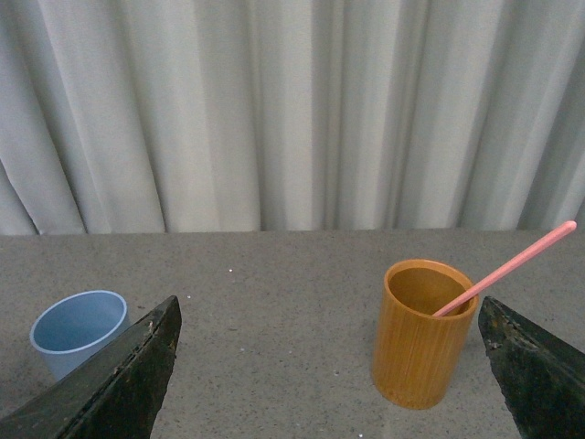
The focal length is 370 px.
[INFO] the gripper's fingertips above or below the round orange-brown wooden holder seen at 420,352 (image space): Above
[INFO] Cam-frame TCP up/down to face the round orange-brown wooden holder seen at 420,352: Down
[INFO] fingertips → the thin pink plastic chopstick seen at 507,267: 262mm
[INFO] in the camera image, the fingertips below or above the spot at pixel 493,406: Above
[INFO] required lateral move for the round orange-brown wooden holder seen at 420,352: Right
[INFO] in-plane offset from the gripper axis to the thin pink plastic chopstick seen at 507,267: 170mm right, 112mm down
